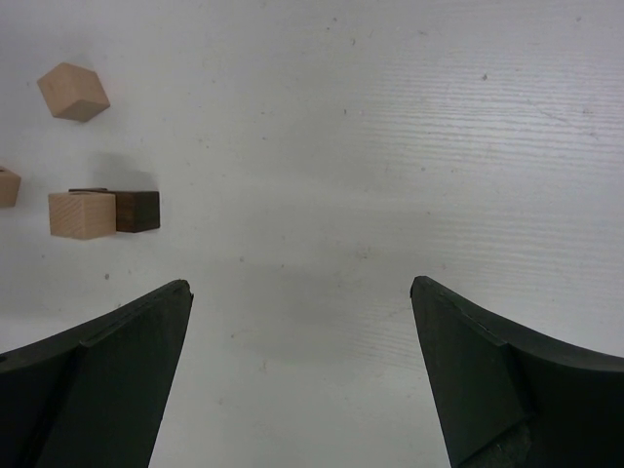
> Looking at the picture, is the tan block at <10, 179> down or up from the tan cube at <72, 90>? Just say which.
Down
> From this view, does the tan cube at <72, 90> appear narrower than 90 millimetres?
Yes
